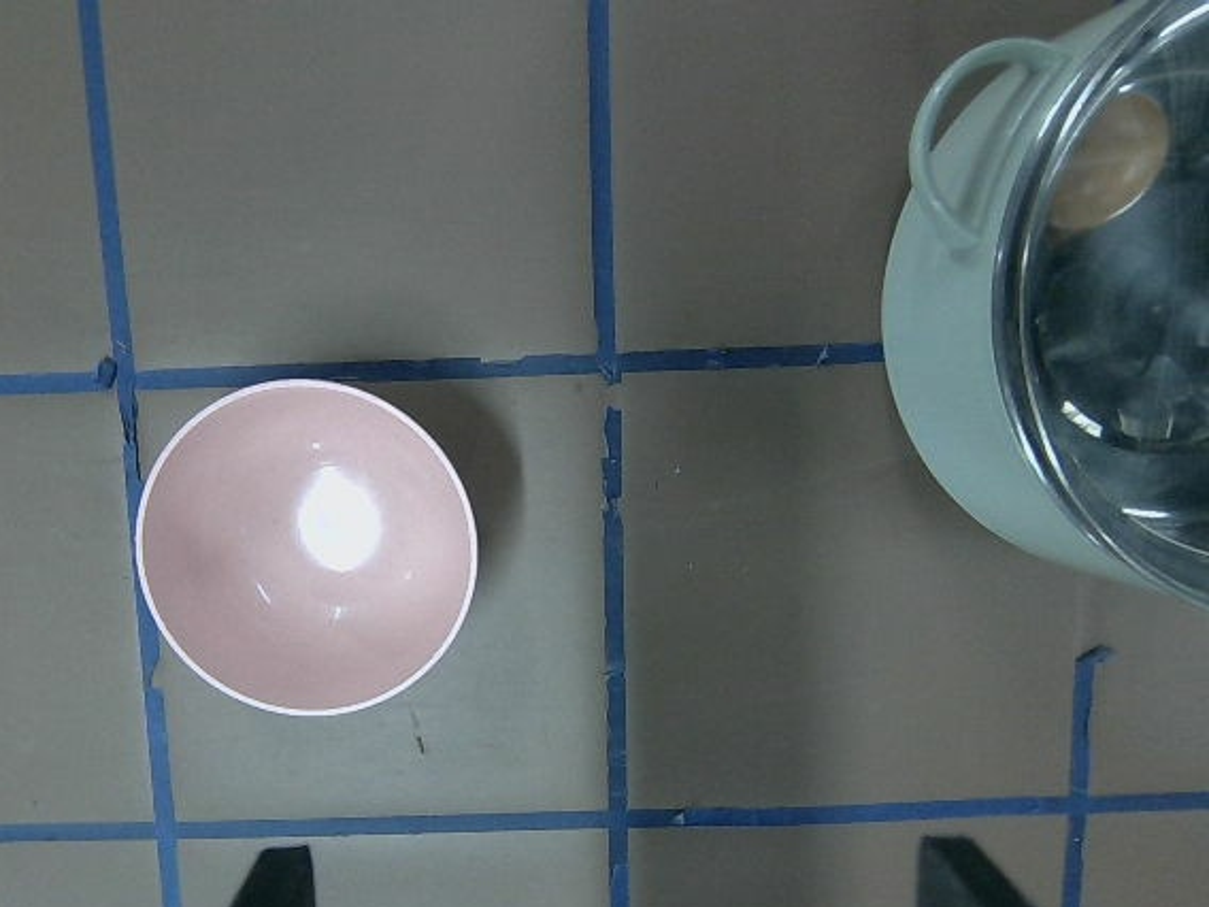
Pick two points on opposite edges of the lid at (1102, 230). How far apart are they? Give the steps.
True size ≈ 17.3 cm
Opposite edges: (1102, 47), (1102, 543)
Size in pixels = 543 - 47 = 496 px
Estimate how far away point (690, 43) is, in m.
0.461
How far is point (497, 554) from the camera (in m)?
0.499
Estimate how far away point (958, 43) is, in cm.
45.9
